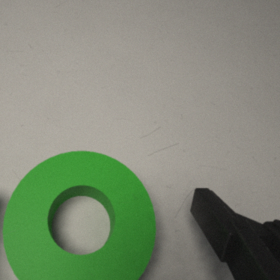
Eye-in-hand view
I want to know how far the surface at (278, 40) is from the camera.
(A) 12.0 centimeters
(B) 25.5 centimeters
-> (B) 25.5 centimeters
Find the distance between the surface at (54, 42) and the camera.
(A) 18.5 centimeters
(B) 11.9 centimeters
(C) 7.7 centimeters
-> (A) 18.5 centimeters
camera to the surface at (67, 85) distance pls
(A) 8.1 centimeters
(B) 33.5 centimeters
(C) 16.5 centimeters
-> (C) 16.5 centimeters
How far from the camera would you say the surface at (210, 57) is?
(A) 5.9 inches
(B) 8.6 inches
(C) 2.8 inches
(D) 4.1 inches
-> (B) 8.6 inches
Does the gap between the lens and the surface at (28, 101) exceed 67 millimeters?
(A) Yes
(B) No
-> (A) Yes
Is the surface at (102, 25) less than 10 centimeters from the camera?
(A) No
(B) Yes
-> (A) No
